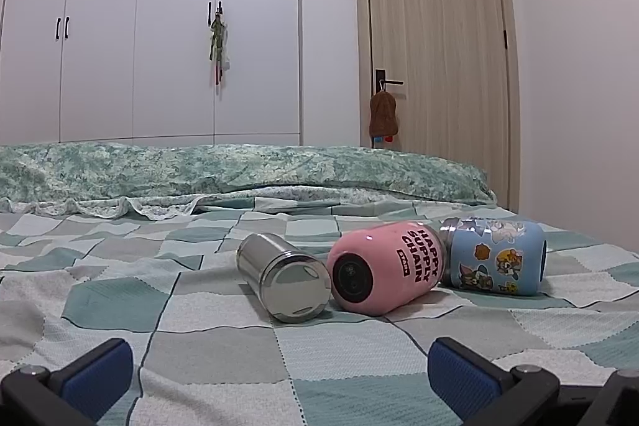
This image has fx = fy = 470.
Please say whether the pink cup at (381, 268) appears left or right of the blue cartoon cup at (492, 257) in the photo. Left.
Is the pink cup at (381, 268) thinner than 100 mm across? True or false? True.
